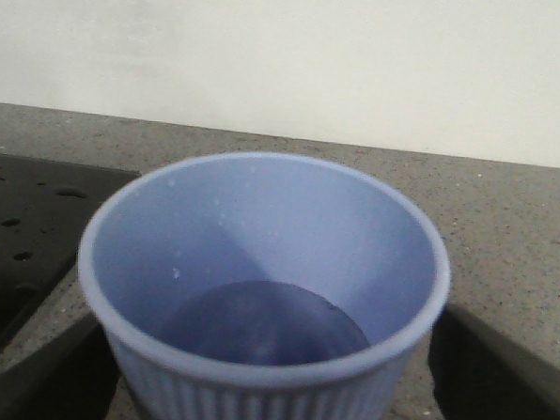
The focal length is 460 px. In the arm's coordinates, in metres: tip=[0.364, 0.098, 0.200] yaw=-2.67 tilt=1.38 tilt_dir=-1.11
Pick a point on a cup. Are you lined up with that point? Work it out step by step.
Cup: pixel (207, 224)
Spot straight below the gripper: (283, 359)
Offset right in the picture ≈ -0.020 m
Offset up in the picture ≈ 0.020 m
Picture right, in the arm's axes = (cos(yaw), sin(yaw)) = (cos(-2.67), sin(-2.67)) = (-0.891, -0.454)
Picture up, in the arm's axes = (-sin(yaw), cos(yaw)) = (0.454, -0.891)
Move = offset right × picture right + offset up × picture up = -0.020 × (-0.891, -0.454) + 0.020 × (0.454, -0.891) = (0.027, -0.009) m
Target = tip + move = (0.364, 0.098) + (0.027, -0.009) = (0.391, 0.089) m
Distance to move = √(0.027² + (-0.009)²) = 0.028 m
Lined up (within 0.02 m)? 0.028 ≥ 0.02, so no
